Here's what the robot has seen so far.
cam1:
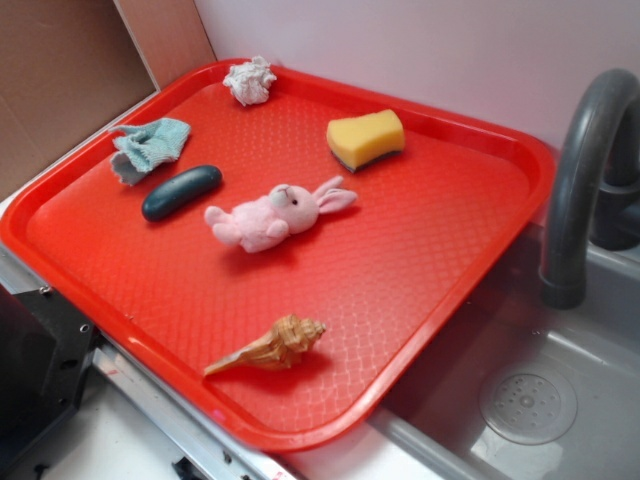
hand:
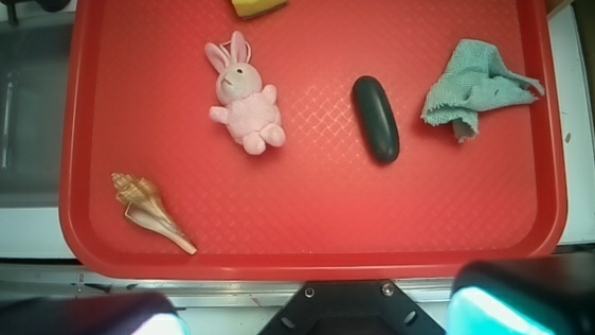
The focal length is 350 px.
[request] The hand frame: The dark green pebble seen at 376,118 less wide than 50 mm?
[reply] Yep
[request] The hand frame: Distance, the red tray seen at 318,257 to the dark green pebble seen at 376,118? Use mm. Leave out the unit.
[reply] 115
